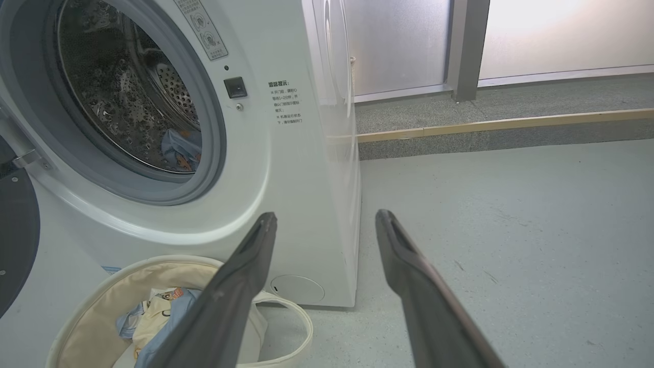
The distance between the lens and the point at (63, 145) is 389 mm.
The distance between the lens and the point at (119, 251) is 517 mm.
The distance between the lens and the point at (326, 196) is 346 mm.
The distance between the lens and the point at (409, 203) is 811 mm.
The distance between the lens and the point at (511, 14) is 977 mm.
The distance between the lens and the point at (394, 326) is 506 mm.
